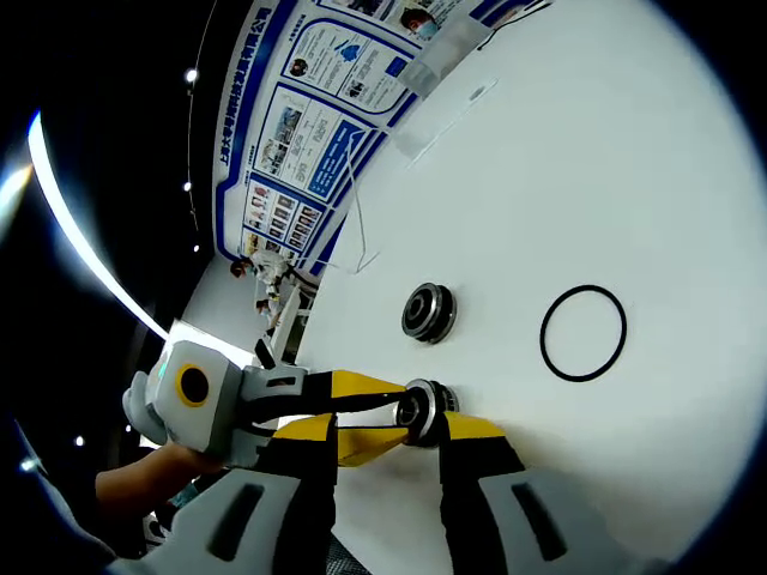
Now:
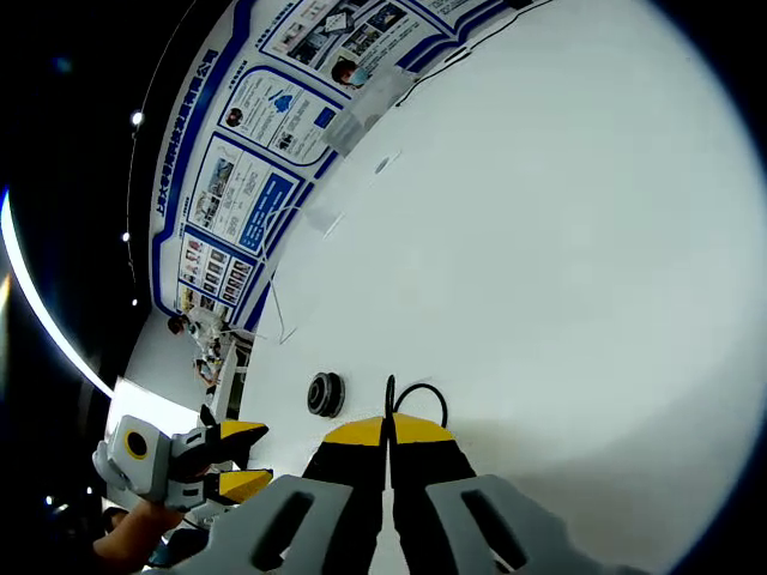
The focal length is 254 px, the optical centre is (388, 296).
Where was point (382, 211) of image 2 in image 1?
[489, 126]
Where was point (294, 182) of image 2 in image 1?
[366, 130]
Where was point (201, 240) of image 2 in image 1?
[268, 186]
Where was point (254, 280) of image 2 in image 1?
[322, 226]
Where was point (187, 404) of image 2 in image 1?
[245, 346]
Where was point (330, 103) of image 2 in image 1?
[400, 53]
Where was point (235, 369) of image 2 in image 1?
[297, 312]
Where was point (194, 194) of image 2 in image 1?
[260, 142]
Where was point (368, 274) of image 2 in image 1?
[482, 181]
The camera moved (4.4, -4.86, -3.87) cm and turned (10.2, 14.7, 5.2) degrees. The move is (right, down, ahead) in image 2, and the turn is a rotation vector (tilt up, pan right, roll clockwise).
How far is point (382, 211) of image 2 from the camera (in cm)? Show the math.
Match in image 1: (489, 126)
Lens distortion: too large to triangulate
Depth ≈ 32.6 cm
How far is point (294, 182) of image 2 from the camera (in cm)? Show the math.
Match in image 1: (366, 130)
Lens distortion: too large to triangulate
Depth ≈ 207.2 cm
